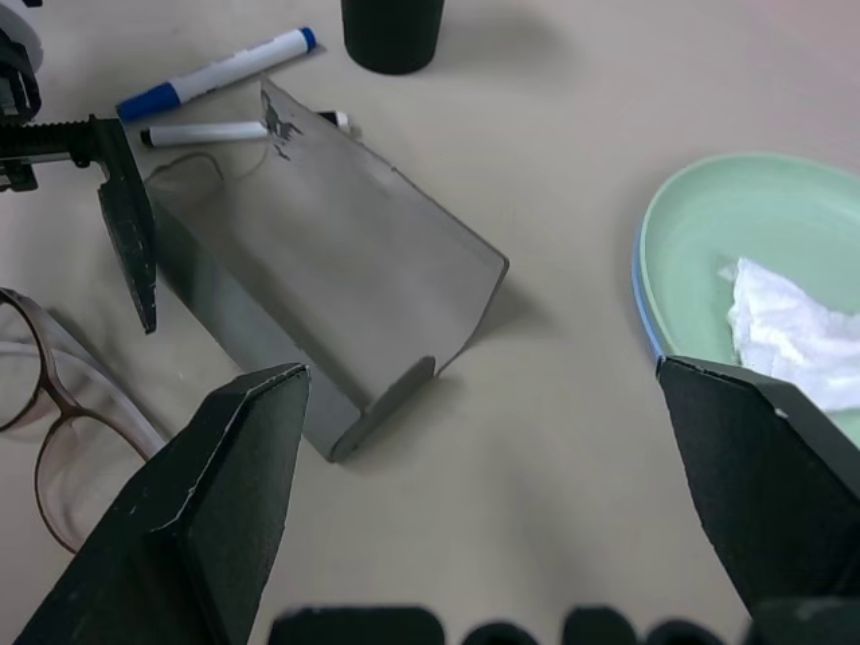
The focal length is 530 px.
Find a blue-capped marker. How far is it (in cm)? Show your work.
Position in the image: (293, 43)
Endpoints: (120, 115), (313, 34)
Span in pixels = sqrt((313 - 120)^2 + (115 - 34)^2) = 209 px
Actual span: about 12.7 cm
Distance = focal length * actual span / span in pixels = 530 * 12.7 / 209 = 32.2 cm
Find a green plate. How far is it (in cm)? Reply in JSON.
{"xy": [777, 211], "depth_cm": 28.6}
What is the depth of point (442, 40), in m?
0.36
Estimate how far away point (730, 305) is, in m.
0.26
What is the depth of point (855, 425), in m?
0.22
